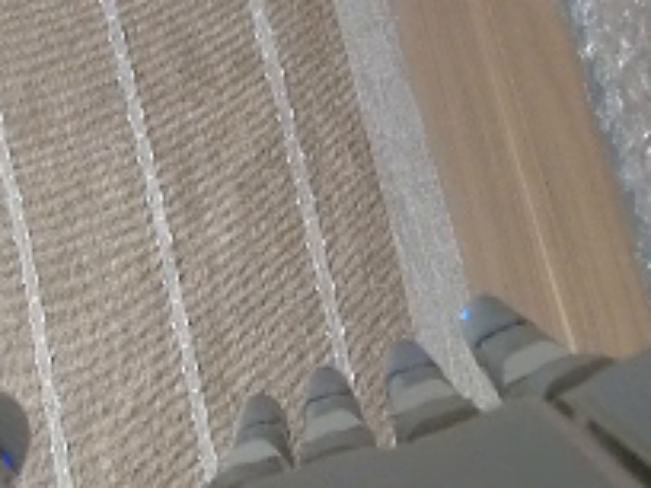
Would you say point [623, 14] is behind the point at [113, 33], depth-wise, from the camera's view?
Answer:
no
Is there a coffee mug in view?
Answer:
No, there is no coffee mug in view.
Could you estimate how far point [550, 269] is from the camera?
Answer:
35.6 cm.
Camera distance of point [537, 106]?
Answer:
32.0 cm or so.
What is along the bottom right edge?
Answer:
It is part of a grey robotic gripper with several fingers.
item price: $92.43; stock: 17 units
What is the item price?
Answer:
$92.43
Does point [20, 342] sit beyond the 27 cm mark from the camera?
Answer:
yes
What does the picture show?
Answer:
Grey robot fingers reach over a beige woven textile with pale stripes, beside a wood-look strip and some shiny, clear crinkled material.
